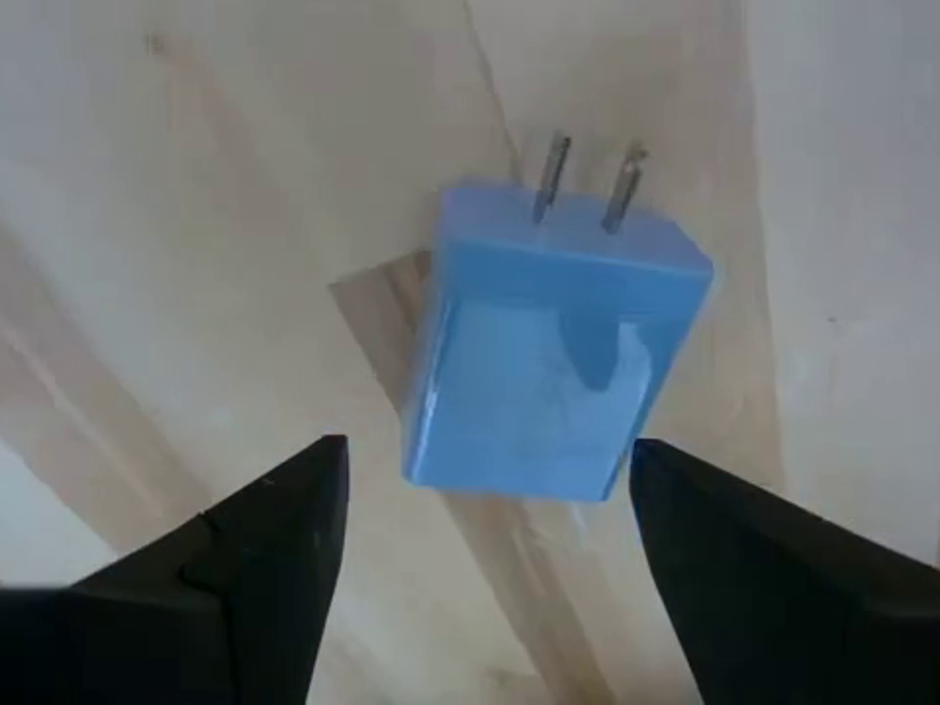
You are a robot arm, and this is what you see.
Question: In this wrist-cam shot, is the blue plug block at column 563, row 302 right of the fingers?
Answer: Yes.

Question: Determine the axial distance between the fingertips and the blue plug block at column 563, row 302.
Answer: Roughly 6 mm.

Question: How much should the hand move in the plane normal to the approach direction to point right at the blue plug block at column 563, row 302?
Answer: Right 11 mm / up 27 mm.

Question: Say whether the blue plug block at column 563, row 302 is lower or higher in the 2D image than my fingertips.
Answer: Higher.

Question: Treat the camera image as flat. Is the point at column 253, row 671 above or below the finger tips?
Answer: Below.

